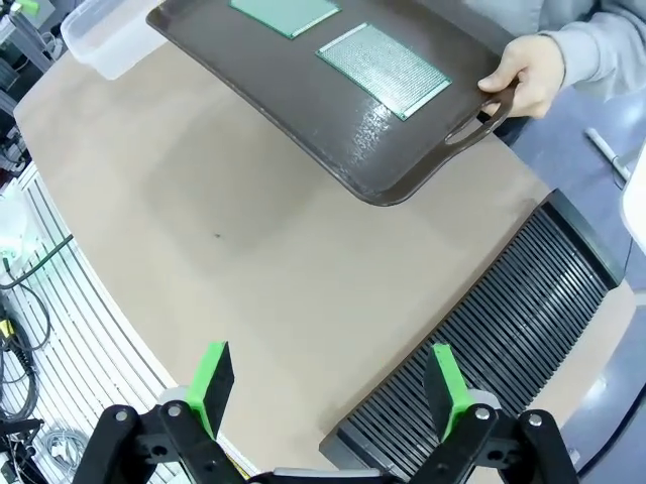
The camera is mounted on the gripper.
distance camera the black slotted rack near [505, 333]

436 millimetres

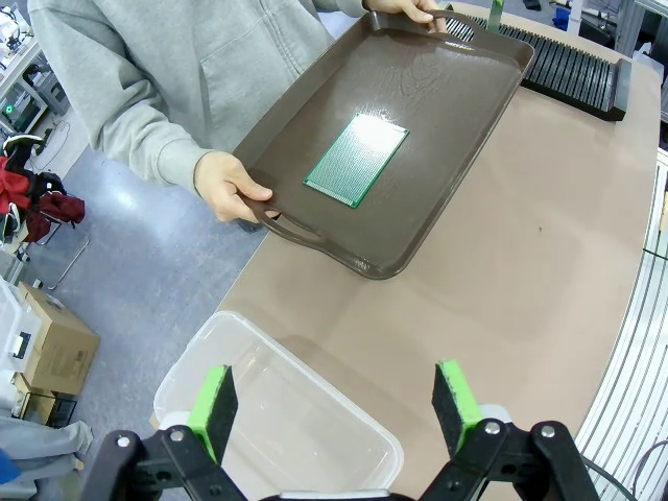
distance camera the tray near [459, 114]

434 millimetres

